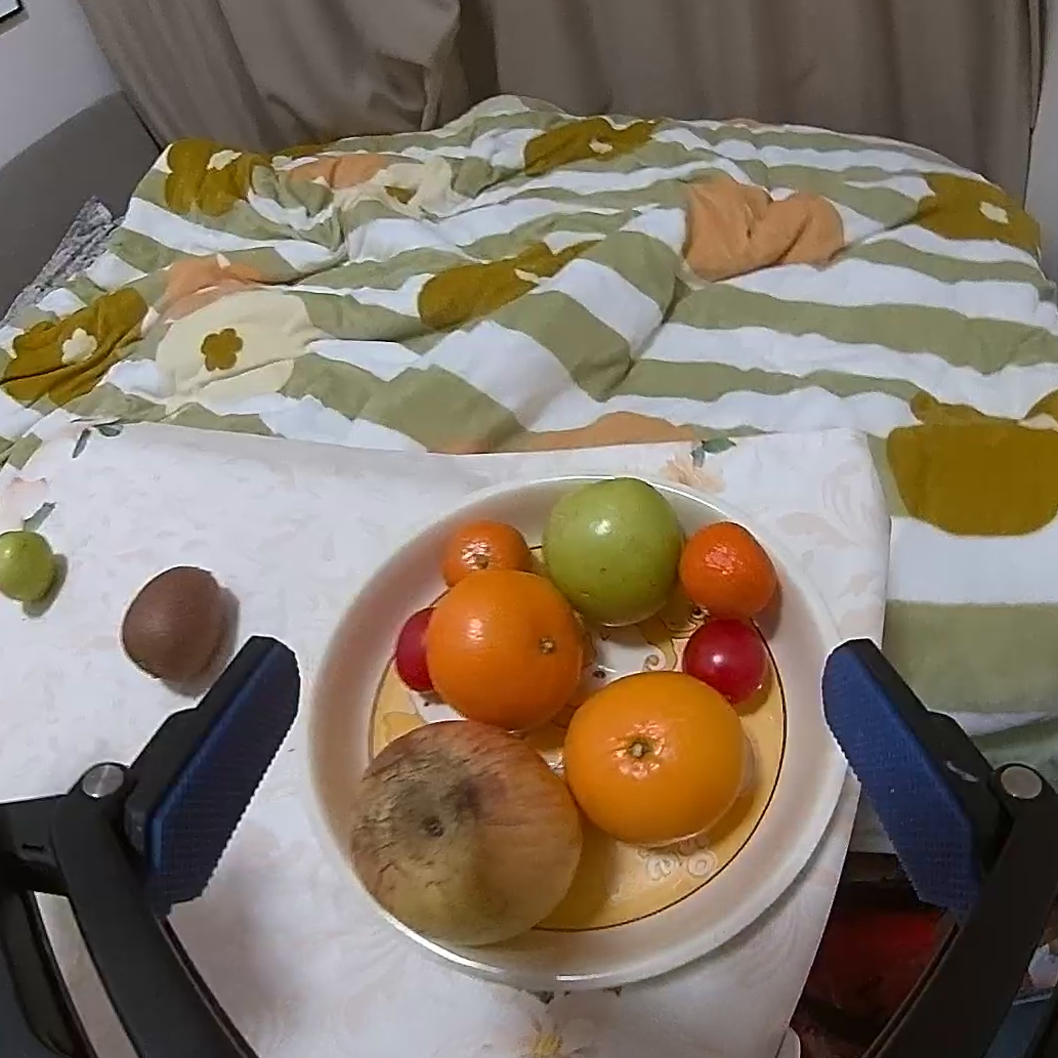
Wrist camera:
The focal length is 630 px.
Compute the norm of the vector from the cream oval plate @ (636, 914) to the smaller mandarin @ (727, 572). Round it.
5 inches
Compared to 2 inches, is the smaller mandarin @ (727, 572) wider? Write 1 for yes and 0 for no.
0
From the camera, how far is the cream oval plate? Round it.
7 inches
